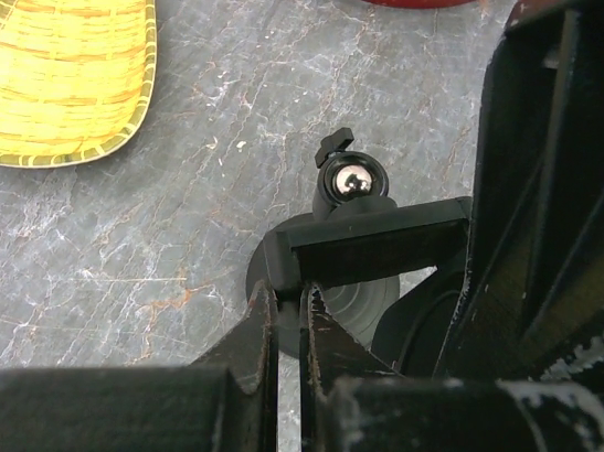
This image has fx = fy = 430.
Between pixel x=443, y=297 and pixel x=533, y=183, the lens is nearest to pixel x=533, y=183.
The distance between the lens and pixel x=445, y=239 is one hundred forty-eight millimetres.
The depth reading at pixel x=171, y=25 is four hundred seventeen millimetres.
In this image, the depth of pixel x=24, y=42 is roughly three hundred eighty-nine millimetres.
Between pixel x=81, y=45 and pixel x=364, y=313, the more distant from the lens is pixel x=81, y=45.
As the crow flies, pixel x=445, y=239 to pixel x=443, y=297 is twenty millimetres.
